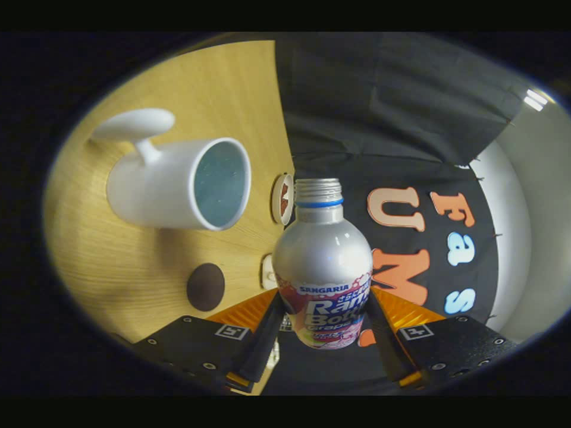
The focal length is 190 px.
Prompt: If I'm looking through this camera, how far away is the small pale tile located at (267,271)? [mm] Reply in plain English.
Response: From the viewpoint of this photo, the small pale tile located at (267,271) is 558 millimetres away.

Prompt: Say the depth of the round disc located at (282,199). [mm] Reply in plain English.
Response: From the lens, the round disc located at (282,199) is about 676 millimetres away.

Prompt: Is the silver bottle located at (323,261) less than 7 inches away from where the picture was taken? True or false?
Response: true

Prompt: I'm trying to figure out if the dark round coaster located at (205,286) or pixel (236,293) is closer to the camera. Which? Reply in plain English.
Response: Of the two, the dark round coaster located at (205,286) and pixel (236,293), the one nearest the camera is the dark round coaster located at (205,286).

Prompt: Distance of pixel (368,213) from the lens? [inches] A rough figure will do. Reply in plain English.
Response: In this image, the depth of pixel (368,213) is roughly 36 inches.

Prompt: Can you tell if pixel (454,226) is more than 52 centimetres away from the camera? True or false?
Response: true

